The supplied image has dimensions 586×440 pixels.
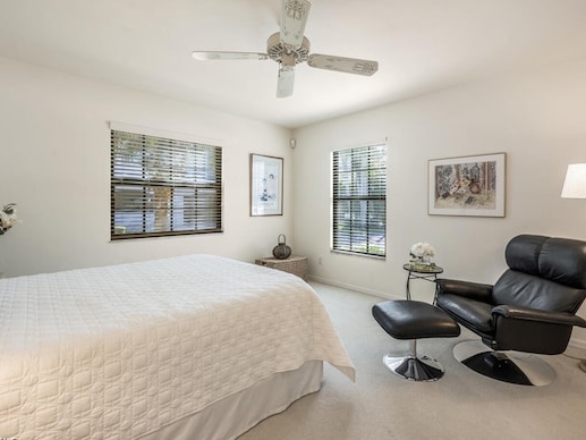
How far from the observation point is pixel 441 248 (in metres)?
3.57

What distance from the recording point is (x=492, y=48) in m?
2.49

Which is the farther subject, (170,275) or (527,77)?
(527,77)

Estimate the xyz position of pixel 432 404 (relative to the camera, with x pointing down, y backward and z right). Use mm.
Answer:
(1192, -1953, 908)

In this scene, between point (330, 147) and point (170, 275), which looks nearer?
point (170, 275)

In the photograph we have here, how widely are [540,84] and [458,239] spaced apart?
1712 mm

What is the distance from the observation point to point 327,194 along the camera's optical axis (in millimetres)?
4859

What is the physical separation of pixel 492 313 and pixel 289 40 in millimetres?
2319

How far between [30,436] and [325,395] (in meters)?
1.56

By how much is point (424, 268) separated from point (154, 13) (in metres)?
3.26

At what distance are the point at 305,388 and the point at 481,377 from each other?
1341 mm

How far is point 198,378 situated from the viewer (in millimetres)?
1514

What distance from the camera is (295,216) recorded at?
17.7 feet

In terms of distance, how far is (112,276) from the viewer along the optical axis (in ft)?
7.62

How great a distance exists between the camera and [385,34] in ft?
7.54

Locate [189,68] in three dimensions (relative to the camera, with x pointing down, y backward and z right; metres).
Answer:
(-1.48, -2.98, -1.00)

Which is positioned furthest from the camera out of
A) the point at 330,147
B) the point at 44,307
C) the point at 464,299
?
the point at 330,147

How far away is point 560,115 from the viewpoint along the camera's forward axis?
2715mm

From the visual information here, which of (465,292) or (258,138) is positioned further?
(258,138)

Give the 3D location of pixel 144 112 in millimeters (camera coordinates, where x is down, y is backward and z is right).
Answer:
(-1289, -3693, -1772)

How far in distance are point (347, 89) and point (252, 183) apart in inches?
82.1

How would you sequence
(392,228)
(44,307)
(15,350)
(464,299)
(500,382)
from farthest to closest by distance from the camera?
(392,228) → (464,299) → (500,382) → (44,307) → (15,350)

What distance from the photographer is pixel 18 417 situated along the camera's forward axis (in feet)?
3.49
